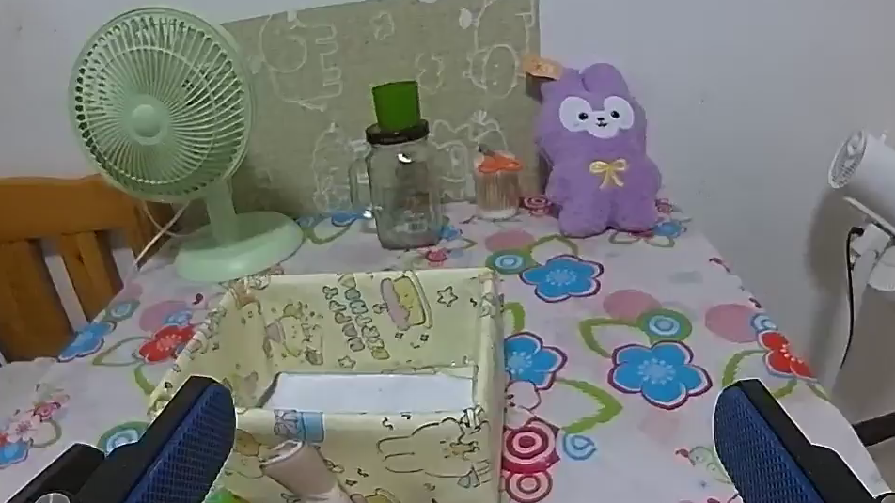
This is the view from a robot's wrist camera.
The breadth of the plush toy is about 11.7 cm.
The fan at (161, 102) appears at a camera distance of 50.3 cm.
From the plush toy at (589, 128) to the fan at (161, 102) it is 46.7 cm.
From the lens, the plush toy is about 65.5 cm away.
